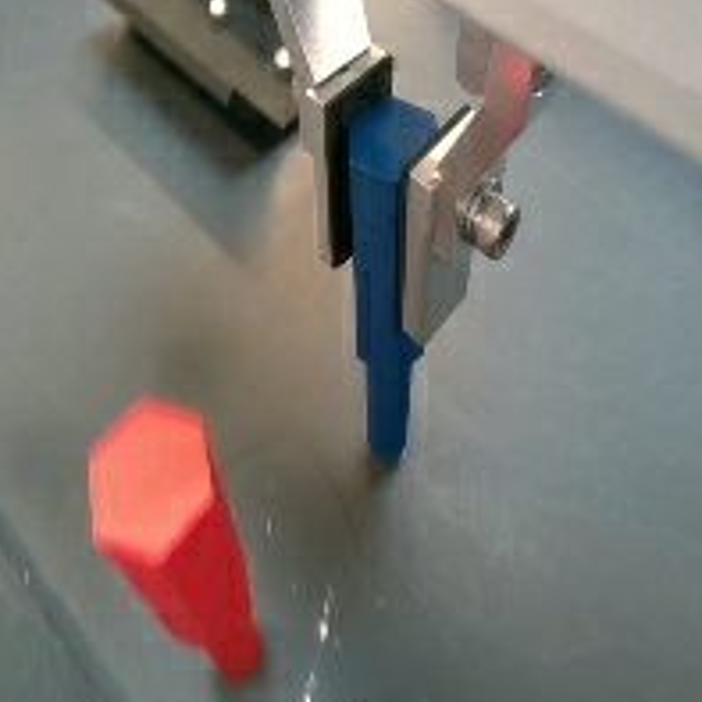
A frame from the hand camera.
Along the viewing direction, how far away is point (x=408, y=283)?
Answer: 139mm.
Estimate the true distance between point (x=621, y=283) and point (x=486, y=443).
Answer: 93mm.
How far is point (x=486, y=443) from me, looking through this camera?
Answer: 211mm.
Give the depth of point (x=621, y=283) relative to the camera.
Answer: 247mm.
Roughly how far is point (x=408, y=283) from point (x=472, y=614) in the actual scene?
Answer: 95mm.
